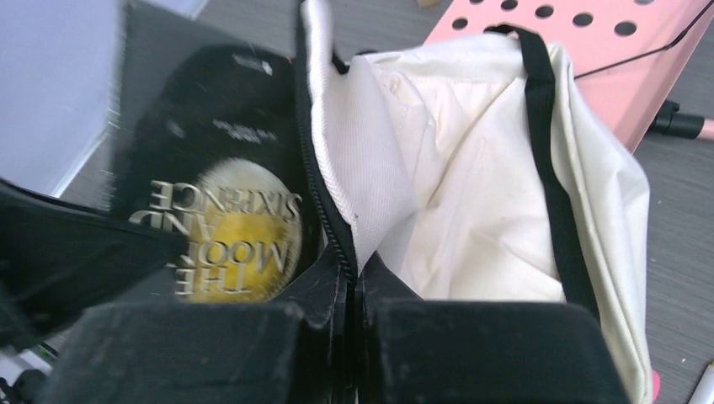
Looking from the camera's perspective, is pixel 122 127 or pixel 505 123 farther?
pixel 505 123

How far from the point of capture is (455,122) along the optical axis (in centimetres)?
32.9

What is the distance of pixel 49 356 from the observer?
412 millimetres

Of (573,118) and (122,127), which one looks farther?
(573,118)

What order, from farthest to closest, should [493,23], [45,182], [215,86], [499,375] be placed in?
[45,182]
[493,23]
[215,86]
[499,375]

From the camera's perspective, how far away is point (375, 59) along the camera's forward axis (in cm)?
37.6

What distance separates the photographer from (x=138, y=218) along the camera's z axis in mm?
201

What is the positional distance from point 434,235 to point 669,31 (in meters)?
0.328

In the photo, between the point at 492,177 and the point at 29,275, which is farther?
the point at 492,177

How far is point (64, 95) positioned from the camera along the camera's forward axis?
52.2 centimetres

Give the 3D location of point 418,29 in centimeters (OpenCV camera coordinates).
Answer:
(8.1, -24.1, 50.2)

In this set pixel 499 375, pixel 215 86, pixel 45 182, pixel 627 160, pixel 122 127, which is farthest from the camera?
pixel 45 182

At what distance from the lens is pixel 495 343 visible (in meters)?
0.033

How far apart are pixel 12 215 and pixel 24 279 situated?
3.0 cm

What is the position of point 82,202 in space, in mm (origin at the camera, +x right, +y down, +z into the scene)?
(-371, -1, 484)

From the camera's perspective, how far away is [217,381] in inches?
1.20

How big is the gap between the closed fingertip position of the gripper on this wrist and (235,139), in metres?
0.126

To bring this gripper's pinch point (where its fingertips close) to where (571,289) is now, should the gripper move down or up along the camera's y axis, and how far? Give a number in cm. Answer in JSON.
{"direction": "down", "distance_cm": 4.6}

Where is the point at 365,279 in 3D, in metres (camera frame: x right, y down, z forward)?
(0.002, 0.020, 0.097)

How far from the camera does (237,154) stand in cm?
23.5

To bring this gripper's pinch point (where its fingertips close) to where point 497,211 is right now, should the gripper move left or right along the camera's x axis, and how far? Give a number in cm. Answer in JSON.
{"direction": "right", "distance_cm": 11.4}

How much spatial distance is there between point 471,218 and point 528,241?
46 millimetres

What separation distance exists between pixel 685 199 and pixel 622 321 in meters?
0.229

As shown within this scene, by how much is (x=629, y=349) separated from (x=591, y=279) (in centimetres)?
5.0

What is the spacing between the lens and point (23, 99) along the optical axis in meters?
0.484

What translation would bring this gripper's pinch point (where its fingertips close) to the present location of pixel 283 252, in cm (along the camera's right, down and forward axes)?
(-5.1, 1.8, 11.1)

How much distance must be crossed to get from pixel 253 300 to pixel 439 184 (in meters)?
0.177
